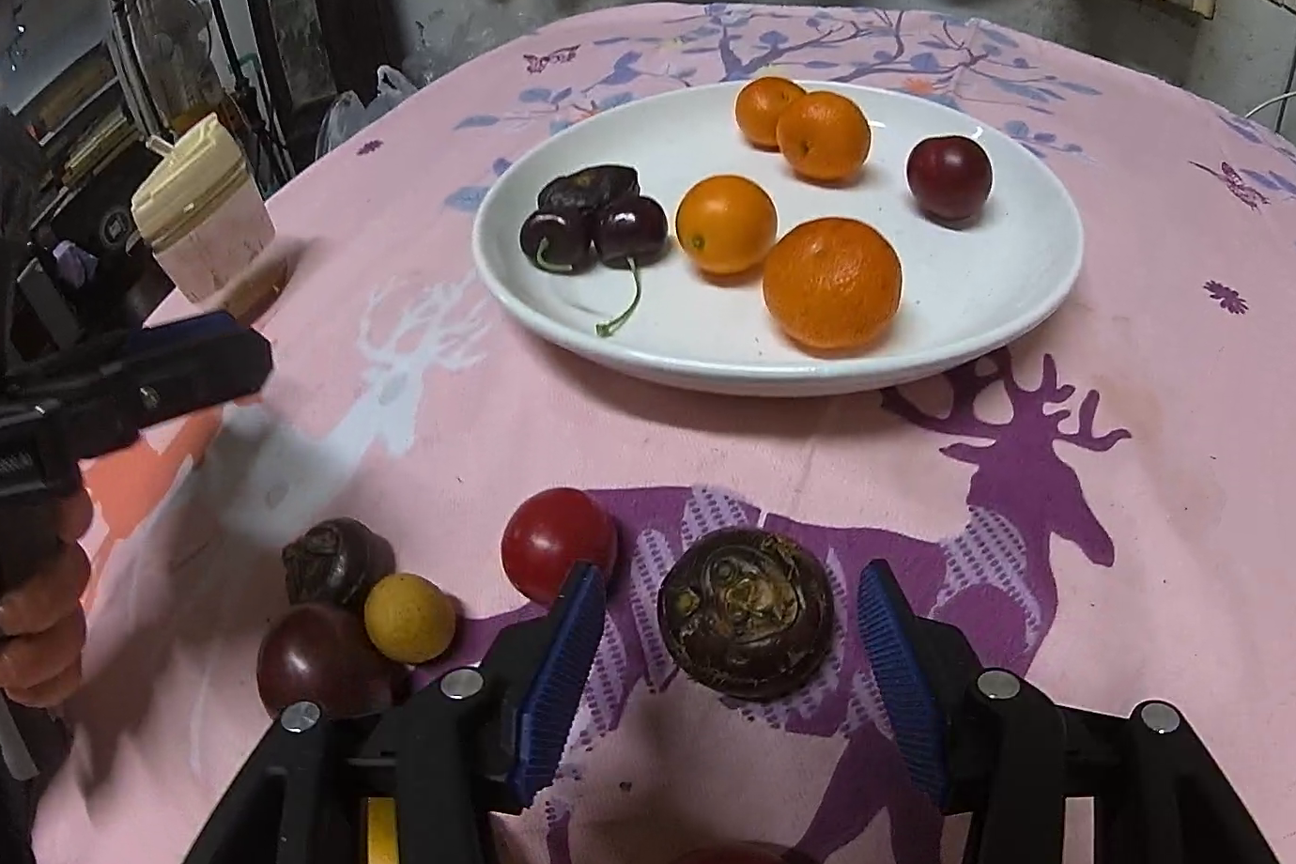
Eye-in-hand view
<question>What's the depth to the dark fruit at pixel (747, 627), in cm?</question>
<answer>12.2</answer>
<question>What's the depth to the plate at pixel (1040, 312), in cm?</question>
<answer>15.4</answer>
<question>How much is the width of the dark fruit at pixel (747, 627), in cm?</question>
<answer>4.2</answer>
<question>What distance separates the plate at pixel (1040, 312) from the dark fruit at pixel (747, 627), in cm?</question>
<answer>12.3</answer>
